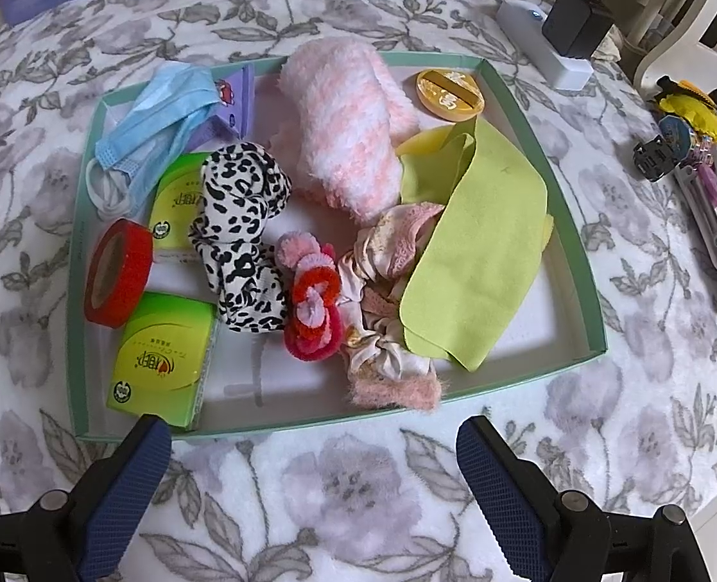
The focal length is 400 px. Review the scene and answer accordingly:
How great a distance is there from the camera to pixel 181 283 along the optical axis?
0.209 metres

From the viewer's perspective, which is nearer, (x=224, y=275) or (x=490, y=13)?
(x=224, y=275)

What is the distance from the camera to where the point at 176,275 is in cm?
21.0

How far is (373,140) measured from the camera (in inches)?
6.86

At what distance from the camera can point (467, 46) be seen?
31.1cm

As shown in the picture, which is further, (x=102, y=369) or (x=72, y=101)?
(x=72, y=101)

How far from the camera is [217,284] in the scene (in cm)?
16.4

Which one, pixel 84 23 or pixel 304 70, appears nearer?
pixel 304 70

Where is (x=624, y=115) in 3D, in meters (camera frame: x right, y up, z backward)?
(0.288, 0.187, -0.320)

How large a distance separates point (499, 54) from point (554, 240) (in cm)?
20.8

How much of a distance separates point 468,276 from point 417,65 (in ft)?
0.595

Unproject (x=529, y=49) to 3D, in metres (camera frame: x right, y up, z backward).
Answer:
(0.179, 0.242, -0.317)

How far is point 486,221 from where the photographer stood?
179 millimetres

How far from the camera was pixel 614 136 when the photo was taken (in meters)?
0.303

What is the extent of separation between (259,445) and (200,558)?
7.5cm

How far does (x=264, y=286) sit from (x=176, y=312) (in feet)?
0.155

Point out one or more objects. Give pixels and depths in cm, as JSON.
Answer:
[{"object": "tray", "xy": [524, 332], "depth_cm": 22.4}]

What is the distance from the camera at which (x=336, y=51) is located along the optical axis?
188 millimetres
